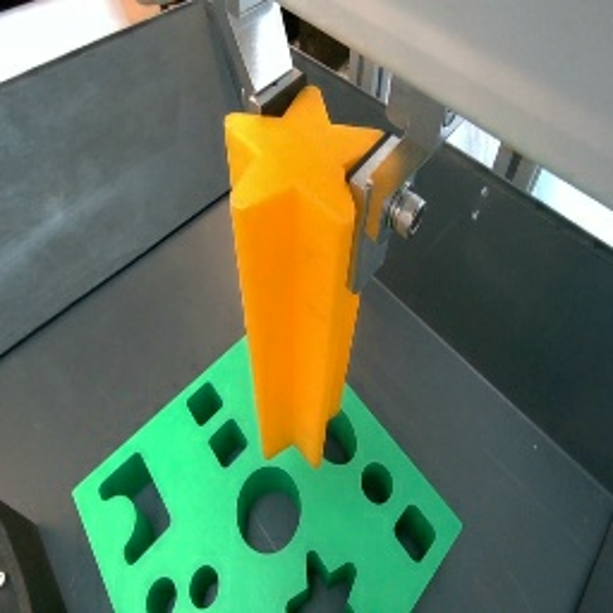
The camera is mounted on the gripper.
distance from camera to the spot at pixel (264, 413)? The depth is 18.0 centimetres.
